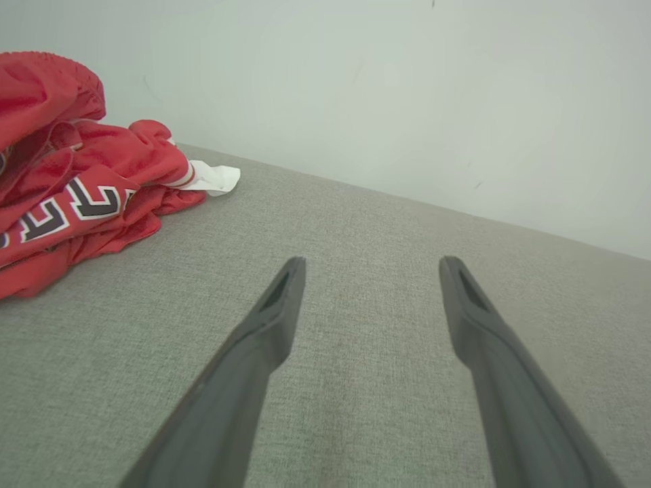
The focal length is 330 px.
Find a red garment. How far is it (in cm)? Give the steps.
Location: (43, 171)
Endpoints: (23, 52), (71, 264)
Apparent size = √((71 − 23)² + (264 − 52)²) = 217 px
Real size ≈ 13.8 cm
Distance = focal length × real size ÷ apparent size = 330 × 13.8 ÷ 217 = 21.0 cm
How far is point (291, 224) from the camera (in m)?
0.315
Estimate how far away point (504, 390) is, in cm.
6.8
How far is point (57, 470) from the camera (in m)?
0.137
